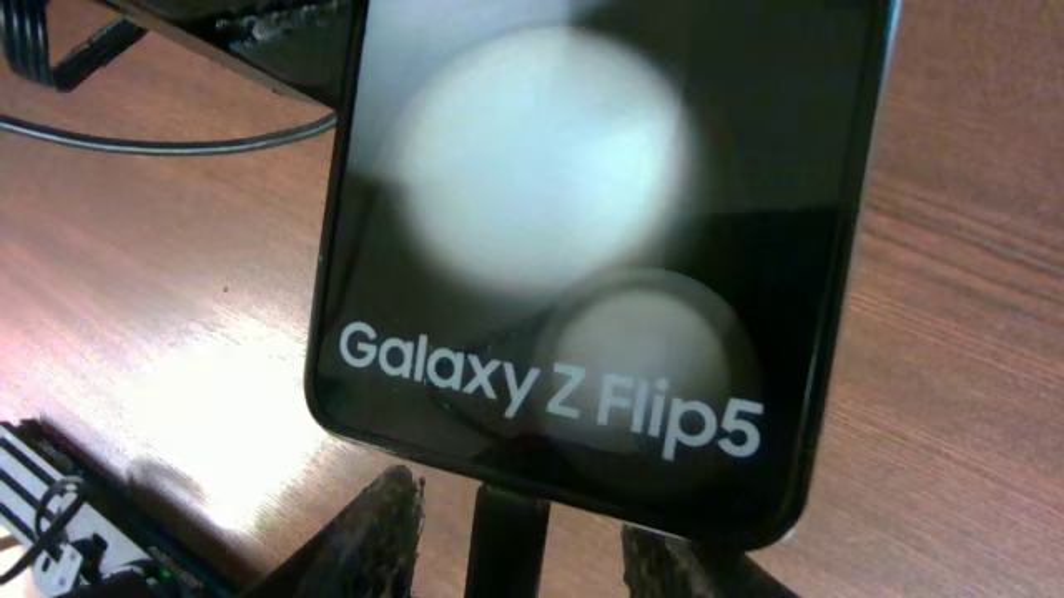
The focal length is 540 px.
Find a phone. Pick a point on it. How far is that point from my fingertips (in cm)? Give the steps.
Where the fingertips would meet: pixel (526, 495), depth: about 9.5 cm
Phone: pixel (600, 158), depth: about 6.8 cm
Forward = object depth - fingertip depth = 6.8 - 9.5 = -2.7 cm
Right of the fingertips: about 0.9 cm
Down from the fingertips: about -5.2 cm
Distance = sqrt(forward^2 + right^2 + down^2) = sqrt((-2.7)^2 + 0.9^2 + (-5.2)^2) = 5.9 cm
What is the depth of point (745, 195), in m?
0.06
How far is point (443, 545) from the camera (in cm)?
29.7
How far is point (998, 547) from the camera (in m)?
0.22
